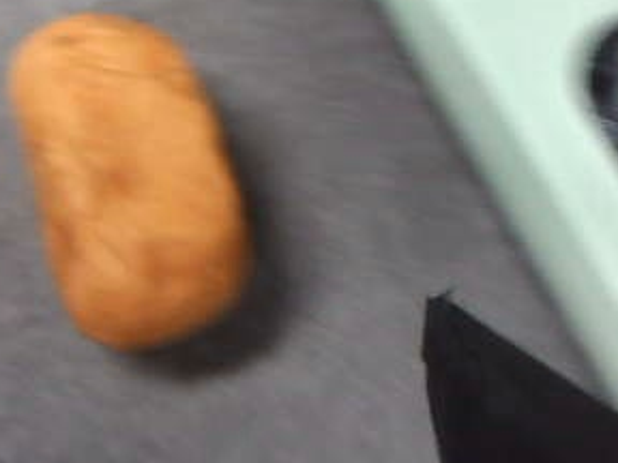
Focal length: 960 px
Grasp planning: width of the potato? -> ~4.8 cm
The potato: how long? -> ~9.0 cm
